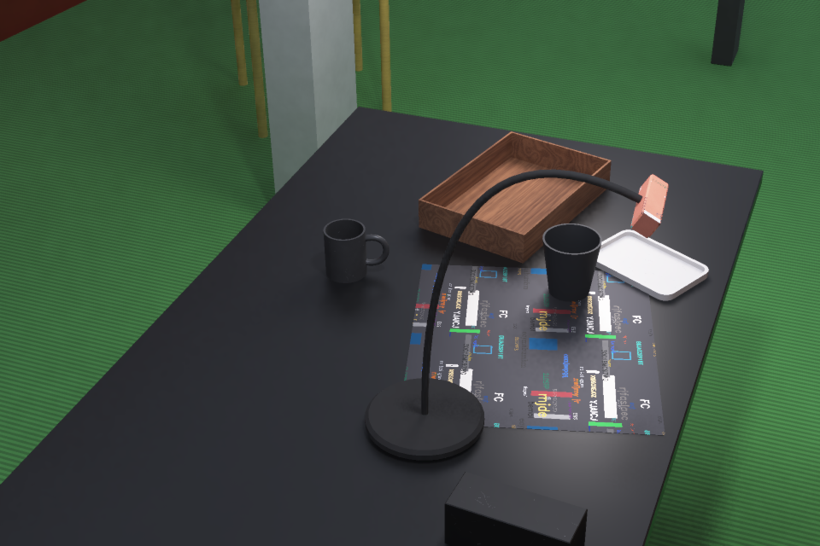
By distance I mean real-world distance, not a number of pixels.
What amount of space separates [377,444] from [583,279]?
450mm

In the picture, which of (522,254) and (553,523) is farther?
(522,254)

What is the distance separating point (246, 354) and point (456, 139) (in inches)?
29.16

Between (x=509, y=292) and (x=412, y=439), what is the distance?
39.4 centimetres

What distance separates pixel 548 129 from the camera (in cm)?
376.4

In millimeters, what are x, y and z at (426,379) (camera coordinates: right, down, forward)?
(22, 139, 1650)

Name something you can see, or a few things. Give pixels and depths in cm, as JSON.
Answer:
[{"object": "bin", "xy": [517, 205], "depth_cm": 217.2}, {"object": "cup", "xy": [571, 260], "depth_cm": 187.6}]

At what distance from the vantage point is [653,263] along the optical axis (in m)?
2.013

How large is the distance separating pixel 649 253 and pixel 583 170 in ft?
0.861

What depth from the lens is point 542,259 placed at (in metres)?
2.032

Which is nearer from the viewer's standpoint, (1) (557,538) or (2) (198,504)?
(1) (557,538)

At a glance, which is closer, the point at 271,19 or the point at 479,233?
the point at 479,233

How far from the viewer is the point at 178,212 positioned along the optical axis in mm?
3388

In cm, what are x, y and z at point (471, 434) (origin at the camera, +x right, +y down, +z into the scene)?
(8.1, 21.1, 165.1)

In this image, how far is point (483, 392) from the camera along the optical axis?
1750mm

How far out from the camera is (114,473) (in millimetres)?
1625

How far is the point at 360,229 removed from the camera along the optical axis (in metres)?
1.988

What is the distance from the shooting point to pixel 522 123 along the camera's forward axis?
3799mm
